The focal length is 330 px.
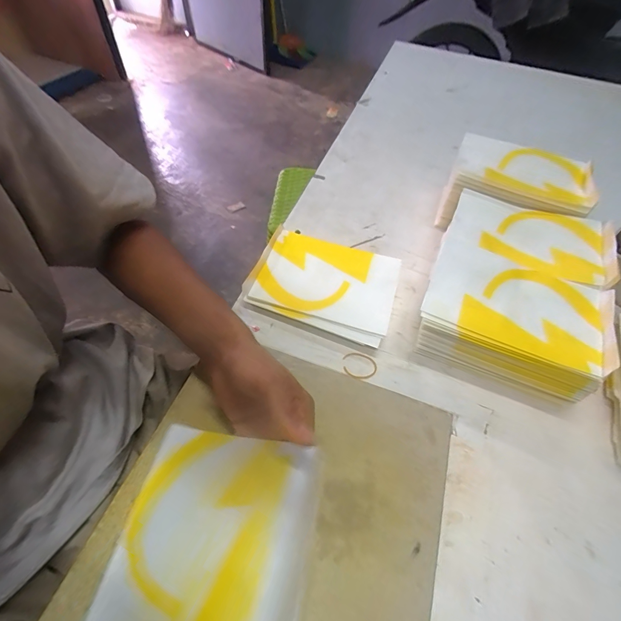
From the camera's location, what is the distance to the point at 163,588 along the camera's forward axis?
22.2 cm

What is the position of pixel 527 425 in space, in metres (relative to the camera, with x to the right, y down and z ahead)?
(0.234, 0.124, 0.361)

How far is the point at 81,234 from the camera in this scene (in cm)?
32.9

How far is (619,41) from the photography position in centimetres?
138.0

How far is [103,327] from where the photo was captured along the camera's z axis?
1.489ft

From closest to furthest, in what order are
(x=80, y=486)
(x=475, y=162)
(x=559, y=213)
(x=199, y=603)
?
(x=199, y=603) → (x=80, y=486) → (x=559, y=213) → (x=475, y=162)

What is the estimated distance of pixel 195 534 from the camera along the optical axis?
0.24 metres

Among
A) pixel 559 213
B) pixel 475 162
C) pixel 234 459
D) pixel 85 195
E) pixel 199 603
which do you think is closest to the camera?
pixel 199 603

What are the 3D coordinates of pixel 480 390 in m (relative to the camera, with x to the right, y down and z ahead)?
(0.194, 0.092, 0.381)

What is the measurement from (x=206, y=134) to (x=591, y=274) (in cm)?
208.9

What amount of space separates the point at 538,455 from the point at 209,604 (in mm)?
329

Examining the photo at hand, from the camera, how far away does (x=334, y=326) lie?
1.313 feet

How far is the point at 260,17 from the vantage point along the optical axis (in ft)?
7.20

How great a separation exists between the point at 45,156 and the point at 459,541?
1.573ft

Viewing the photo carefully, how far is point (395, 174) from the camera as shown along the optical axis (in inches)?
24.56

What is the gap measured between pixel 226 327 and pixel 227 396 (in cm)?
6.3

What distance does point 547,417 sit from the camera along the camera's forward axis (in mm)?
365

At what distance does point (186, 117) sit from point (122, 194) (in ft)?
6.94

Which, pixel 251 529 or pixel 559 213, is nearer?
pixel 251 529

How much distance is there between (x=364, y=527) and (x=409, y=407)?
125mm

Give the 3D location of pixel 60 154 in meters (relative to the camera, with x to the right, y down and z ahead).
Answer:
(-0.206, -0.129, 0.275)

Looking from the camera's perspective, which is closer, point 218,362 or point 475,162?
point 218,362

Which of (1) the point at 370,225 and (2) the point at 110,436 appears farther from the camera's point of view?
(1) the point at 370,225
